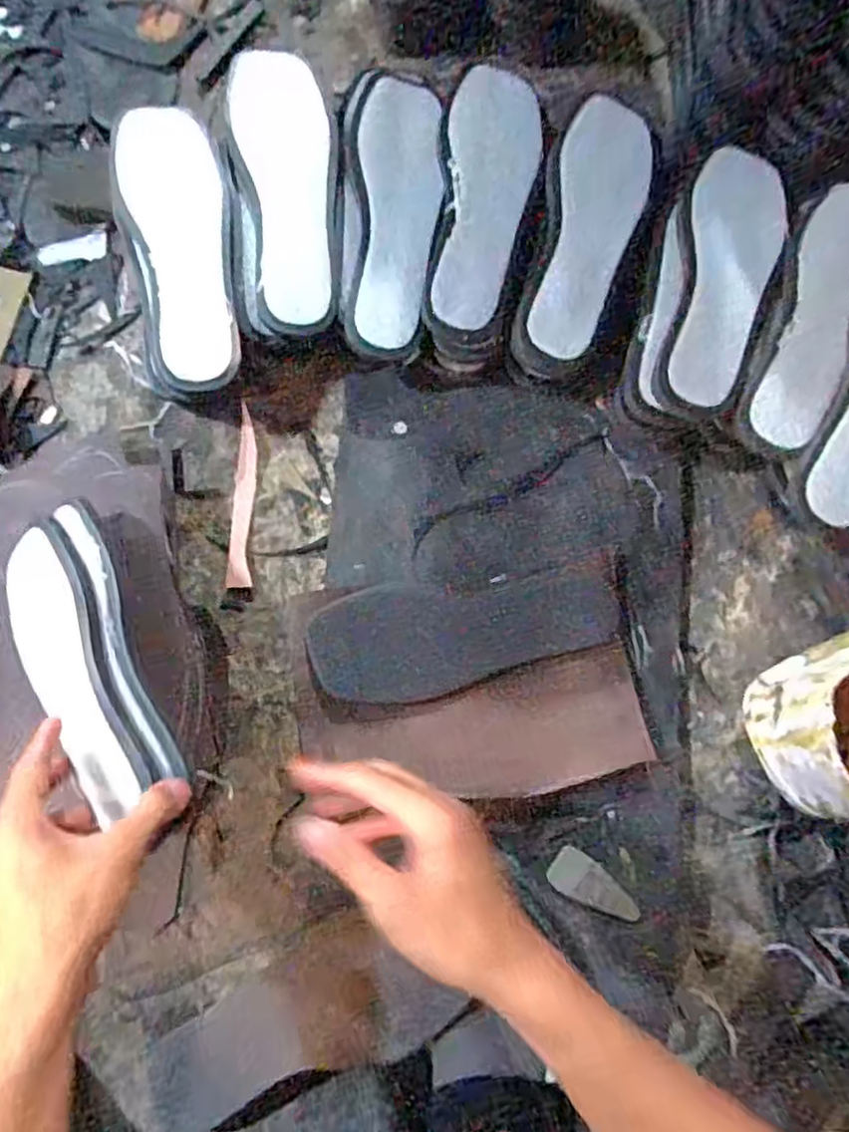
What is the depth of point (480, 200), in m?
0.562
